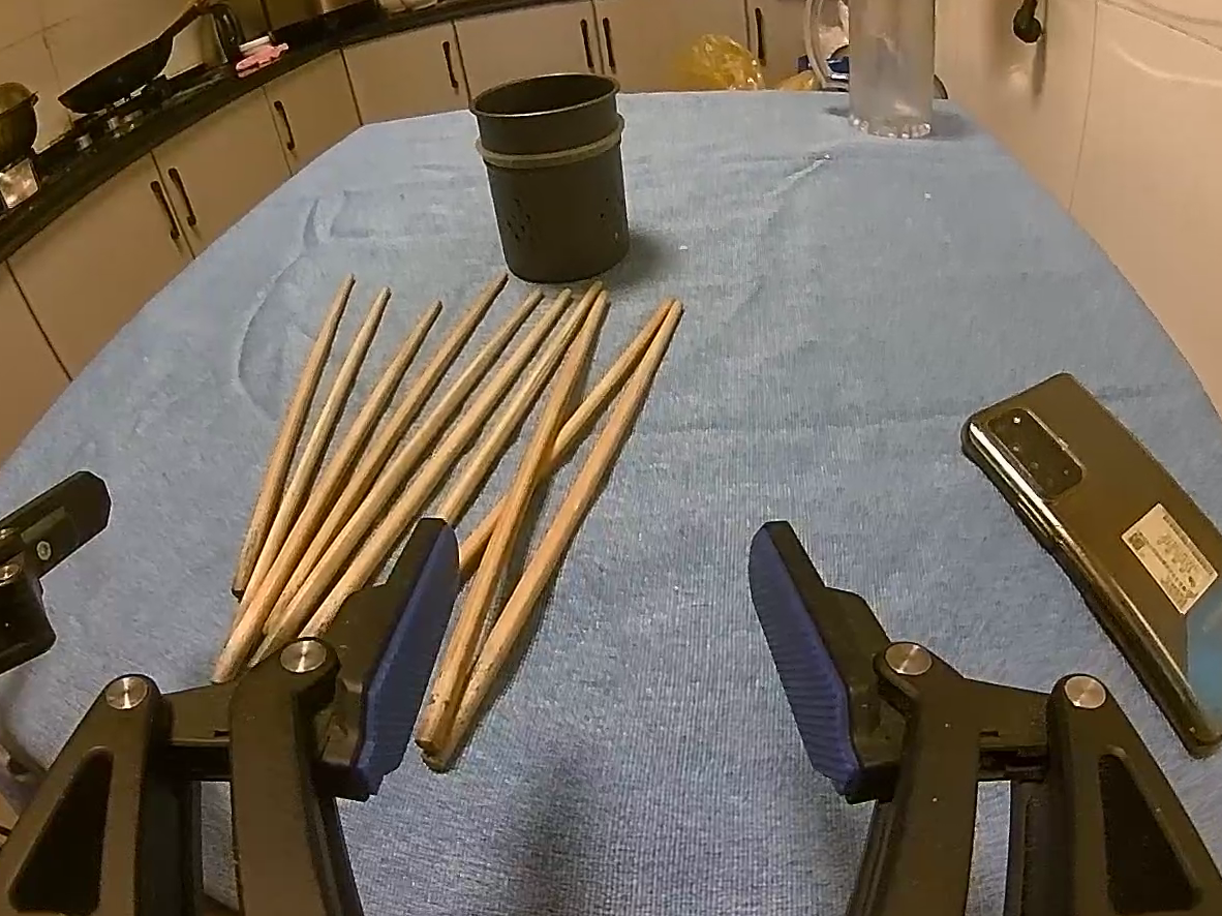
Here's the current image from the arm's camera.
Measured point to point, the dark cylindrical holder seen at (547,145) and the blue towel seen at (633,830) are 28.3 centimeters apart.
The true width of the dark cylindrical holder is 7.0 centimeters.
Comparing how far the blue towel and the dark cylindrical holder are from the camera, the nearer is the blue towel.
